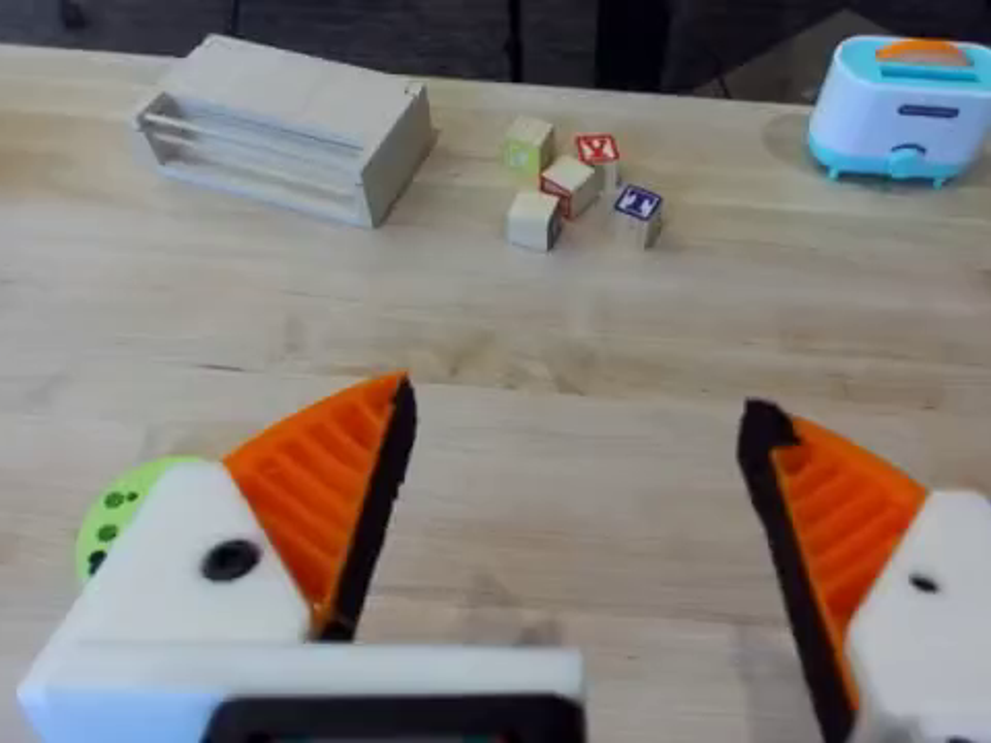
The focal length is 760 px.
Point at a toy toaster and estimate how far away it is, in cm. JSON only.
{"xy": [917, 93], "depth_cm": 53.4}
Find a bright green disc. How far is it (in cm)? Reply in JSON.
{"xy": [110, 512], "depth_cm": 40.8}
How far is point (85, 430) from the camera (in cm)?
45.6
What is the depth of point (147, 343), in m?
0.494
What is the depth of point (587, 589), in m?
0.414
